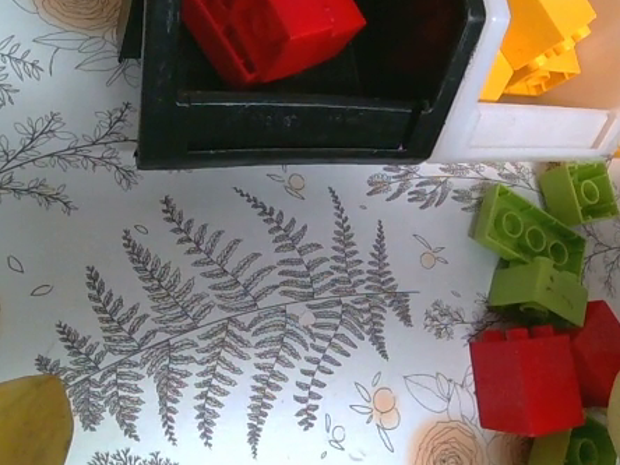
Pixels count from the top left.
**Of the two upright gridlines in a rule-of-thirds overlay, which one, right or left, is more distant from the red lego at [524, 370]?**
left

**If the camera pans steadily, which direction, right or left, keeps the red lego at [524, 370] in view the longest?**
right

